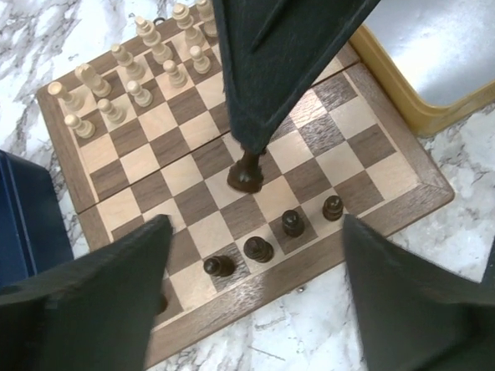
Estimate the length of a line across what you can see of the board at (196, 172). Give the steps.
Real size ≈ 28.7 cm
Endpoints: (84, 233), (372, 77)
Apparent size = sqrt((372 - 84)^2 + (233 - 77)^2) = 328 px
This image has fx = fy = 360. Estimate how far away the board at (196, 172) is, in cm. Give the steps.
Depth = focal length * real size / apparent size = 360 * 28.7 / 328 = 31.5 cm
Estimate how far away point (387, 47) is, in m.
0.35
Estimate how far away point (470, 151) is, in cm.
32.0
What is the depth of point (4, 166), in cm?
30.3
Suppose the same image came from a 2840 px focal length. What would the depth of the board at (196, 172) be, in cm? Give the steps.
Depth = focal length * real size / apparent size = 2840 * 28.7 / 328 = 248.5 cm
